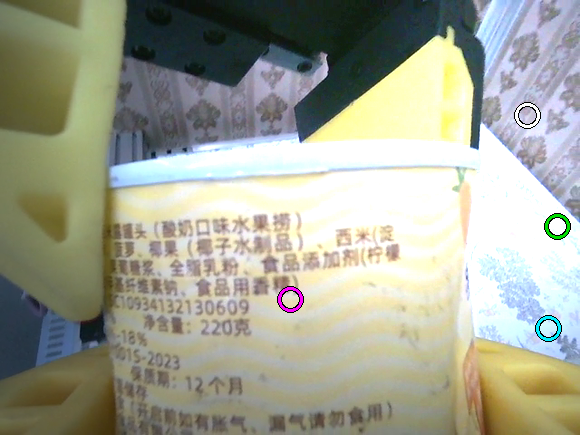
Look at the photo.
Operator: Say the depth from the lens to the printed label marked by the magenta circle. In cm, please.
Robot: 5.0 cm.
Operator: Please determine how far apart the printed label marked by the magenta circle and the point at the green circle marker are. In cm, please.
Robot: 73.0 cm.
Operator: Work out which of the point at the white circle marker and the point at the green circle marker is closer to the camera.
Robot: The point at the green circle marker.
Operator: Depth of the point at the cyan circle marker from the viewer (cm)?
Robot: 49.0 cm.
